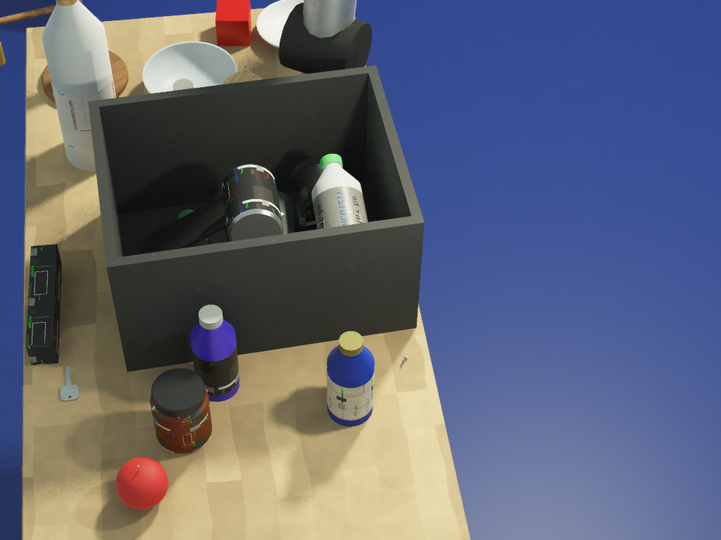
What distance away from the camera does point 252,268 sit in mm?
1768

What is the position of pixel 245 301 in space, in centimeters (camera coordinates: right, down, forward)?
(-15.0, 4.2, 181.6)

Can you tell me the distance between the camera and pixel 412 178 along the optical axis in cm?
339.8

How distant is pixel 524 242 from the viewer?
327.1 centimetres

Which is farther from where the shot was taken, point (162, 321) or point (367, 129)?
point (367, 129)

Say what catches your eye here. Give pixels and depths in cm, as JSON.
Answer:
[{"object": "cube", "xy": [233, 22], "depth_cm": 226.6}, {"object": "can", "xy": [251, 203], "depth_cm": 182.9}]

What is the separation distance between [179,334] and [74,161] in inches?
16.49

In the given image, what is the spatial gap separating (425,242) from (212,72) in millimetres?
1124

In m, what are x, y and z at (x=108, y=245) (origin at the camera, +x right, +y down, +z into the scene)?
(-0.313, -0.030, 1.734)

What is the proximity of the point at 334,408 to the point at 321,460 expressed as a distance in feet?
0.227

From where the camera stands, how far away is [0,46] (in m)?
2.064

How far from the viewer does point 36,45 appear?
90.50 inches

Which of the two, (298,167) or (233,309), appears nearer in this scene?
(233,309)

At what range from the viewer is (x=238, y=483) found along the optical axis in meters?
1.772

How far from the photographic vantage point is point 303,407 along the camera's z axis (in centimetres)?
184.8

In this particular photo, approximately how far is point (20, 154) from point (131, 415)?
68.90 inches

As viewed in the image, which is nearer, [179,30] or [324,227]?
[324,227]

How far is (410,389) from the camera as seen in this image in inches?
73.55
